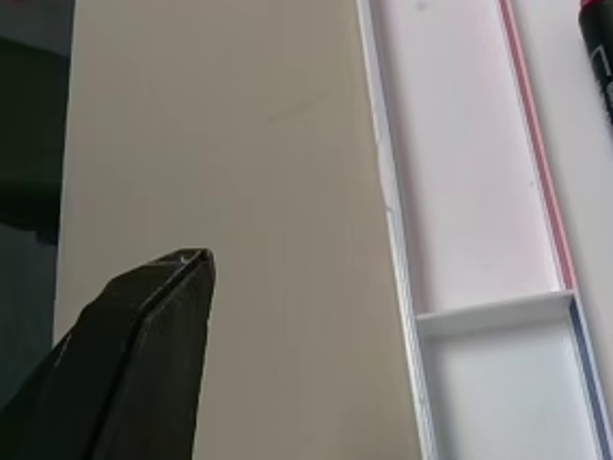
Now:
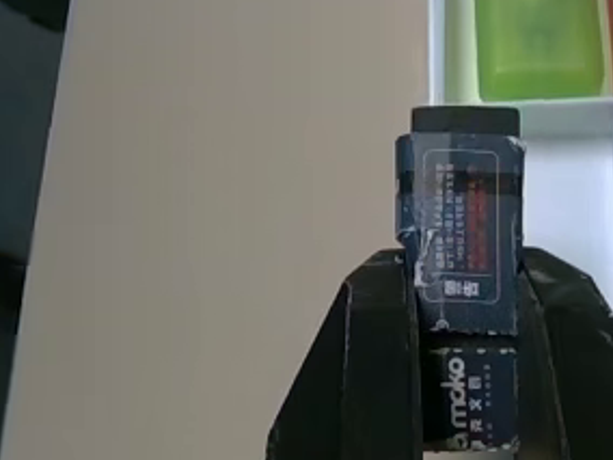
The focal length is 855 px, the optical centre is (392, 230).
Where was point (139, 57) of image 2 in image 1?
hidden
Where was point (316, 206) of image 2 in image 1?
[309, 419]
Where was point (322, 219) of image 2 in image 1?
[316, 430]
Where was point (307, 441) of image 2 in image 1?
on the gripper
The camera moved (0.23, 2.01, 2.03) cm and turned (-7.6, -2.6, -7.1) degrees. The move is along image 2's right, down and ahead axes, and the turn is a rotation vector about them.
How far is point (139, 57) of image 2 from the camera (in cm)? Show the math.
Match in image 1: hidden, so can't triangulate
Depth ~ 19.4 cm
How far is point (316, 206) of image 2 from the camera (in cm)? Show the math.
Match in image 1: (309, 419)
Lens distortion: small
Without the rotation = (309, 419) rotated by (7.6, 2.6, 7.1) degrees = (334, 294)
Disparity in y = 294 - 206 = 88 px
Pixels from centre = 294 - 230 = 64 px
Depth = (focal length * move down - pixels from centre * move ahead) / disparity = (855 * 2.01 - 64 * 2.03) / 88 = (1718.55 - 129.92) / 88 = 1588.63 / 88 = 18.1 cm
